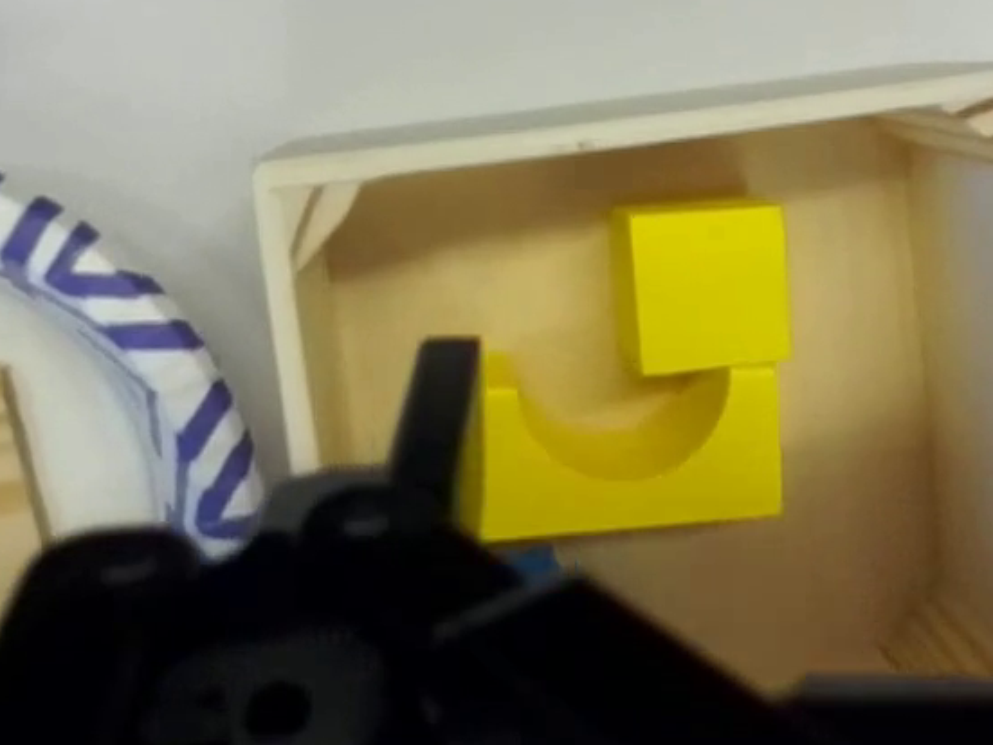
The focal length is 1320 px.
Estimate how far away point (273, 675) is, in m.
0.113
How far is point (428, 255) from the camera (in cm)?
26.8
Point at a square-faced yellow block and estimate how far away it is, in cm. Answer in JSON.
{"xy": [698, 248], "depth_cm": 24.1}
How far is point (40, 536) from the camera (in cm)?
26.0
